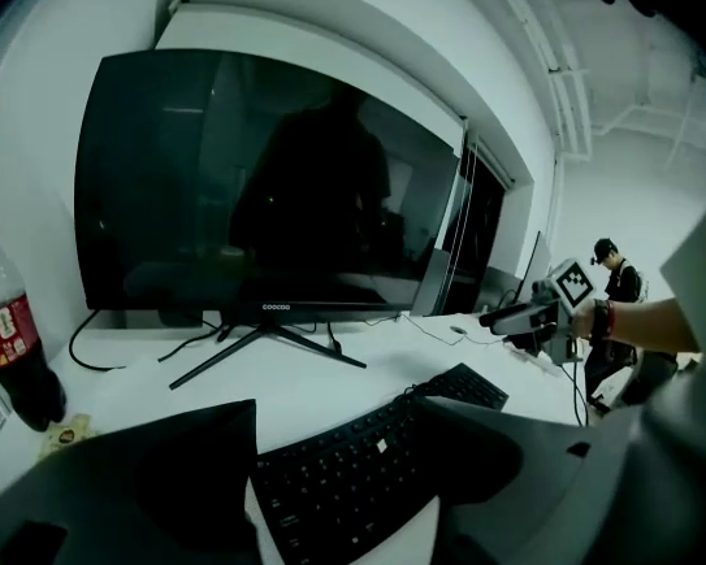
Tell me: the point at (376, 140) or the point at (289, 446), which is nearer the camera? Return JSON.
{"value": "point at (289, 446)"}

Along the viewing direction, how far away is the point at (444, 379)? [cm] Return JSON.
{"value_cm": 33.4}

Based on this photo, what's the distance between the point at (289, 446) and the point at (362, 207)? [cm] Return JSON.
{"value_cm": 33.8}

